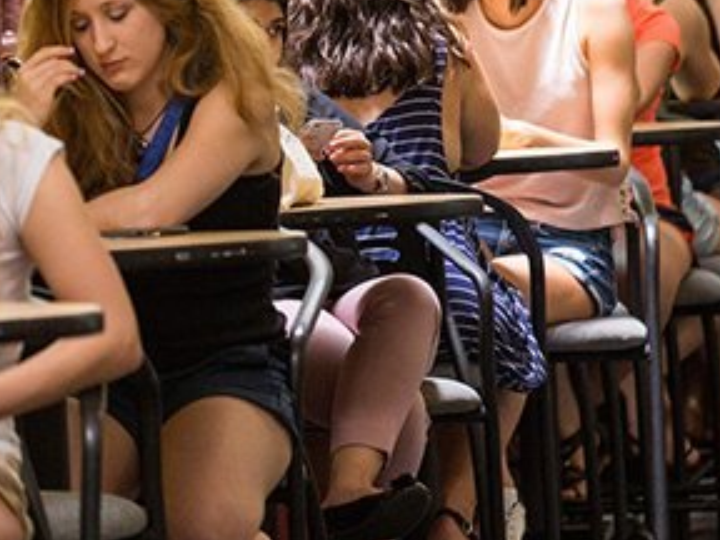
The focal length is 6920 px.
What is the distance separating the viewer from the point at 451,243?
11.6m

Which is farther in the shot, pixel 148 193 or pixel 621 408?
pixel 621 408

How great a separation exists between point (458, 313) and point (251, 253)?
297 centimetres

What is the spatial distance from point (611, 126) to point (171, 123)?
11.8 feet

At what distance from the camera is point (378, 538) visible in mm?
10662

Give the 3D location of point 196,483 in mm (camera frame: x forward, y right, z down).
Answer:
(9567, -226, 296)

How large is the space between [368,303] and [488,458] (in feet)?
1.34

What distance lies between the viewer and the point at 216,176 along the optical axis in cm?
980

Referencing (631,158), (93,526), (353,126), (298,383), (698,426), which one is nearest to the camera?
(93,526)

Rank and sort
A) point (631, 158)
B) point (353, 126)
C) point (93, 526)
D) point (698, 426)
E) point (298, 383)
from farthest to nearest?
point (698, 426) > point (631, 158) > point (353, 126) > point (298, 383) > point (93, 526)

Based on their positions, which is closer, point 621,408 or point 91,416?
point 91,416

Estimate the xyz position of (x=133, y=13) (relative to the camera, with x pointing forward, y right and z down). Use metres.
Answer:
(9.95, -0.33, -0.37)

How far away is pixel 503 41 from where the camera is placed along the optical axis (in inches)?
542

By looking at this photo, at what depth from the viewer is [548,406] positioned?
39.0 feet

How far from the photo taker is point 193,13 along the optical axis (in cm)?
1006

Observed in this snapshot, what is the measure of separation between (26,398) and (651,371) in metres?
4.56

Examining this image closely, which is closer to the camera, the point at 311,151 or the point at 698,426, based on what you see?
the point at 311,151

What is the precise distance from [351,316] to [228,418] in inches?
58.4

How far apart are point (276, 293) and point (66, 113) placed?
5.32 ft

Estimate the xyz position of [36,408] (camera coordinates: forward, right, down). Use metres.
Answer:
(8.51, -0.40, 0.17)

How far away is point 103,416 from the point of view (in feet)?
29.1

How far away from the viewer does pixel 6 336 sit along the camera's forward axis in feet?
24.8

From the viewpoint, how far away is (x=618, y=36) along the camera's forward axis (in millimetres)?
13599
